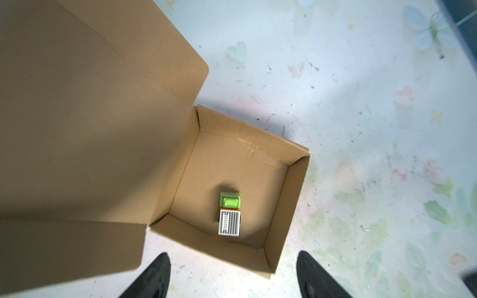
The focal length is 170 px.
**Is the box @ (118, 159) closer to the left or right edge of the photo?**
left

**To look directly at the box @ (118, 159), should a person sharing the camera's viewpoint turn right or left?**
left

